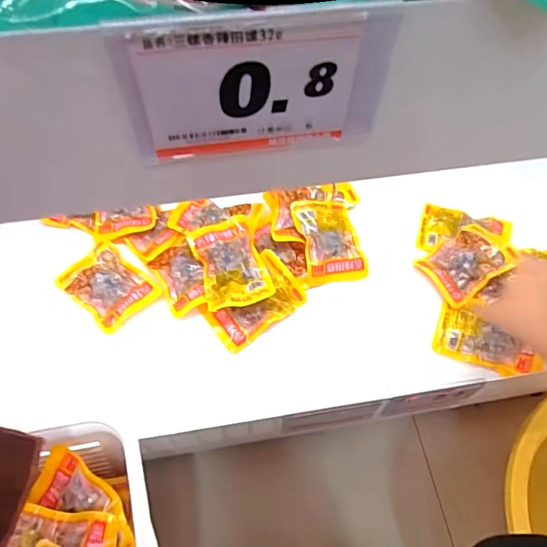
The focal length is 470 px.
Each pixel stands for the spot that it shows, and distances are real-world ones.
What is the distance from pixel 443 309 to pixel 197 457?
0.354 m

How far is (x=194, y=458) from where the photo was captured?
0.581 metres

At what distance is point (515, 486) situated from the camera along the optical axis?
47.4 cm

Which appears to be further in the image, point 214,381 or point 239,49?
point 214,381

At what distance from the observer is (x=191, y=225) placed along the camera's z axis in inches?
24.27

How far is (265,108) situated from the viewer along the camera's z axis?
188 mm

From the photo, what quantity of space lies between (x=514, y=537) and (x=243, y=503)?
36.6 centimetres

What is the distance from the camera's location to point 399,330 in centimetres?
57.5

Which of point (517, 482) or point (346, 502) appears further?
point (346, 502)

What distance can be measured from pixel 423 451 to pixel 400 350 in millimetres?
153

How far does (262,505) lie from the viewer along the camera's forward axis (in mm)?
585

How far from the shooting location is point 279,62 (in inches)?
6.74

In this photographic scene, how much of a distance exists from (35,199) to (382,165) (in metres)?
0.164

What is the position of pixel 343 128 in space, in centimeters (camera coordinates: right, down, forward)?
(3.1, -6.3, 20.7)

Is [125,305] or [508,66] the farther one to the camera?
[125,305]

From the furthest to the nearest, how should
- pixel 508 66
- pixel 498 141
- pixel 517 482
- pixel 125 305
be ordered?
1. pixel 125 305
2. pixel 517 482
3. pixel 498 141
4. pixel 508 66

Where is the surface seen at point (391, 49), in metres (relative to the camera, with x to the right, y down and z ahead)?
(0.044, -0.083, 0.175)

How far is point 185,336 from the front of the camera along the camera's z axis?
0.562 metres

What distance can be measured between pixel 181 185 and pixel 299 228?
39.8cm

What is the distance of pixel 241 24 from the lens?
156 millimetres

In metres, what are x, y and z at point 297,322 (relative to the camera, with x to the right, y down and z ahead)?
(0.029, 0.060, 0.576)

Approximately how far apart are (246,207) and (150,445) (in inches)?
12.65

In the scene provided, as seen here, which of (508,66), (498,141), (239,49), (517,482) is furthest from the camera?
(517,482)
